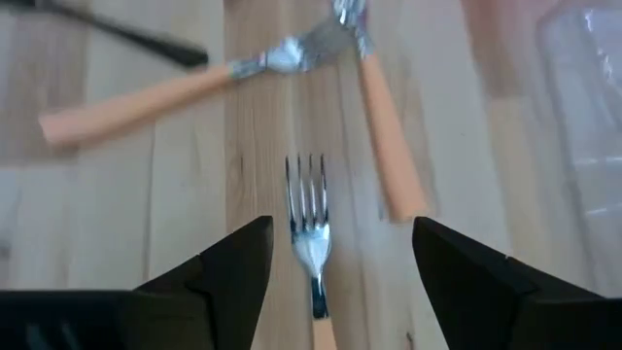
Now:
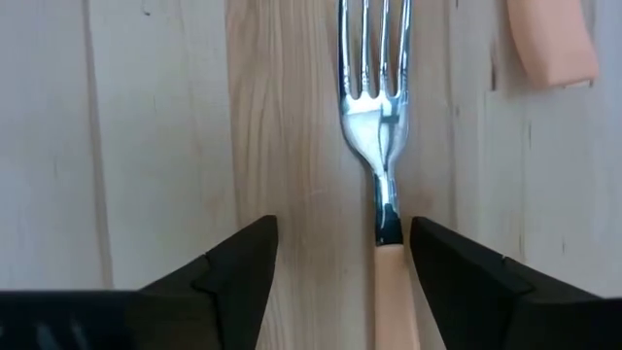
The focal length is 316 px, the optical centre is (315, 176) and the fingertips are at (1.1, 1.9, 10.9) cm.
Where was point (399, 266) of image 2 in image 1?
[328, 332]
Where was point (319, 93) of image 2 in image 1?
[280, 231]
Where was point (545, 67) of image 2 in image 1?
[400, 207]
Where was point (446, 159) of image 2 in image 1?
[357, 265]
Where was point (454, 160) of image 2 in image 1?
[362, 265]
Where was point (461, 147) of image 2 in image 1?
[364, 257]
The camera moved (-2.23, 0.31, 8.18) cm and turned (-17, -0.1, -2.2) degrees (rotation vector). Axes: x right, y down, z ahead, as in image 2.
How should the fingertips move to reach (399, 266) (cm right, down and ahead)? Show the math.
Same point in image 1: (328, 332)
Lens distortion: small
With the camera's turn undone = (328, 332) rotated by (17, 0.1, 2.2) degrees = (324, 228)
Shift in x = 324 − 399 = -75 px
Pixels from centre = 324 − 315 = 9 px
Depth = (focal length × move right − pixels from centre × move ahead) / shift = (316 × (-2.23) − 9 × 8.18) / (-75) = (-704.68 − 73.62) / (-75) = -778.3 / (-75) = 10.4 cm
Right of the camera = (x − centre x) × depth / focal length = (399 − 315) × 10.4 / 316 = 2.8 cm
Down from the camera = (y − centre y) × depth / focal length = (266 − 176) × 10.4 / 316 = 3.0 cm
Offset = (right, down, depth) − fingertips = (2.8, 3.0, 10.4) − (1.1, 1.9, 10.9) = (1.7, 1.1, -0.5) cm
Is that point where the fingertips would close? yes
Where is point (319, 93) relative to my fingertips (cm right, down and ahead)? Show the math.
Same point in image 1: (280, 231)
Lens distortion: small
With the camera's turn undone = (280, 231) rotated by (17, 0.1, 2.2) degrees = (281, 135)
Shift in y = 135 − 93 = 42 px
Pixels from centre = 135 − 176 = -41 px
Depth = (focal length × move down − pixels from centre × move ahead) / shift = (316 × 0.31 − (-41) × 8.18) / 42 = (97.96 − (-335.38)) / 42 = 433.34 / 42 = 10.3 cm
Right of the camera = (x − centre x) × depth / focal length = (319 − 315) × 10.3 / 316 = 0.1 cm
Down from the camera = (y − centre y) × depth / focal length = (93 − 176) × 10.3 / 316 = -2.7 cm
Offset = (right, down, depth) − fingertips = (0.1, -2.7, 10.3) − (1.1, 1.9, 10.9) = (-1.0, -4.6, -0.6) cm
Is that point where the fingertips would close? no
